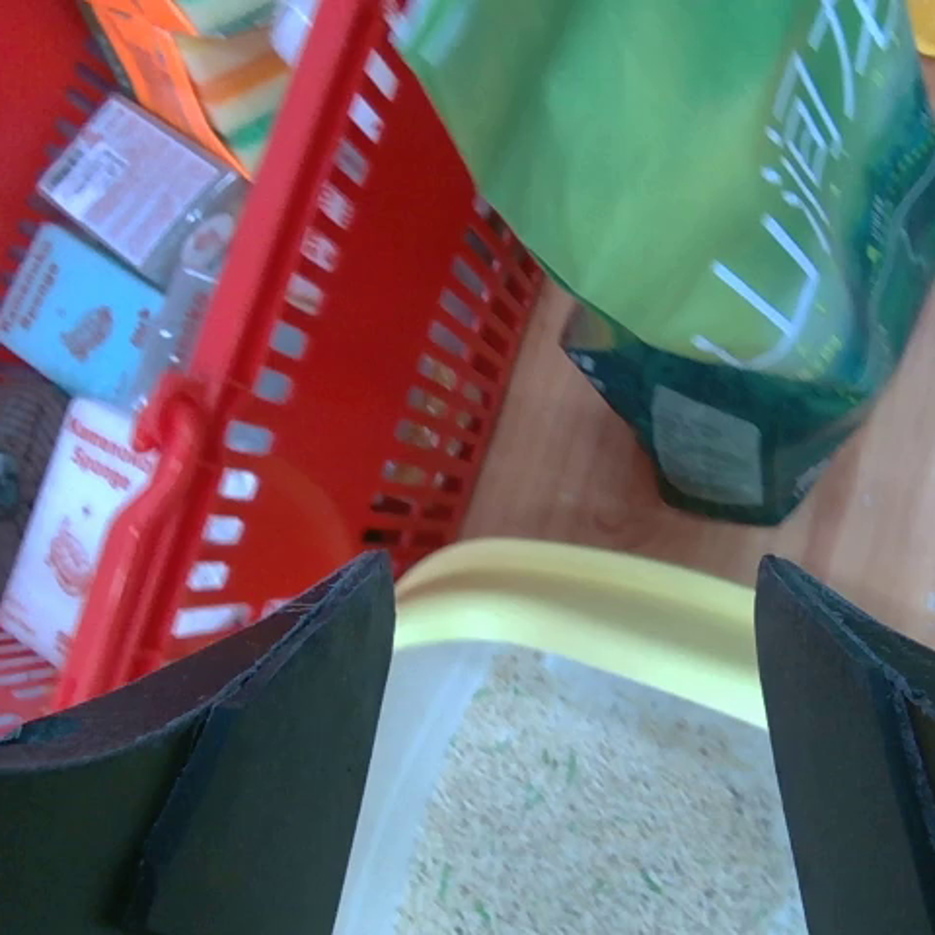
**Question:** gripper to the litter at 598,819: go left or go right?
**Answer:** Right

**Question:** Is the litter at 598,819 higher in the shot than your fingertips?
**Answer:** No

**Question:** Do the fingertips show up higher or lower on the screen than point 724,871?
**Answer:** Higher

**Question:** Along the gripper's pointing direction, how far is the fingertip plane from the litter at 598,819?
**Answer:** About 46 millimetres

